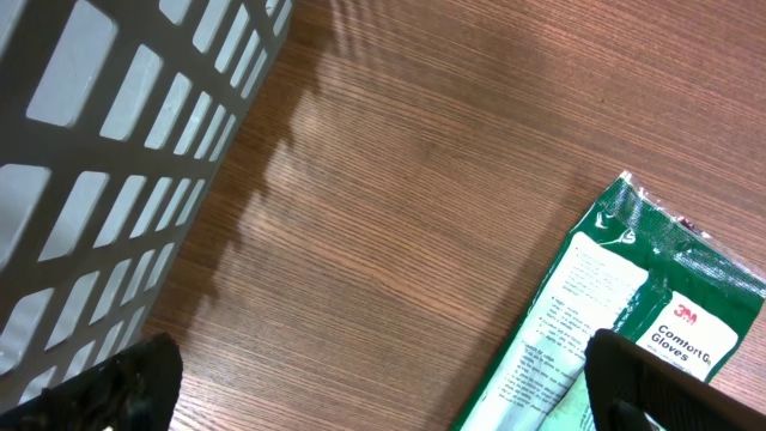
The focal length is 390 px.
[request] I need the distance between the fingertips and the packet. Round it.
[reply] The packet is 22 centimetres away.
